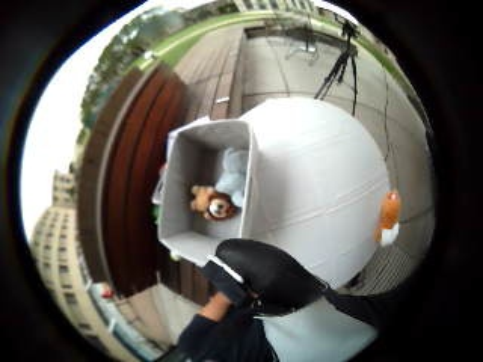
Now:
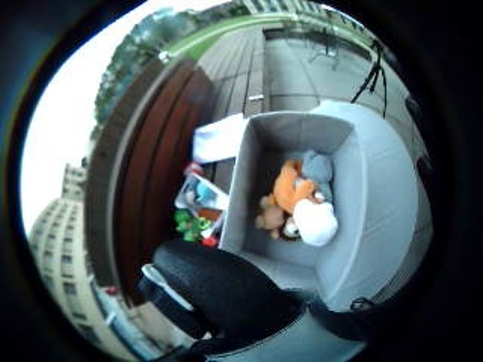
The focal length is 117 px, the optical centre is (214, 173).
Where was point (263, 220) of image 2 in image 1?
[199, 204]
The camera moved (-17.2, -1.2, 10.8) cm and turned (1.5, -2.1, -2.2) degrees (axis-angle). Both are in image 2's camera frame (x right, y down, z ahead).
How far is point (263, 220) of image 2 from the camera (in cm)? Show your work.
Match in image 1: (199, 204)
Lens distortion: too large to triangulate
Estimated depth ≈ 28.6 cm
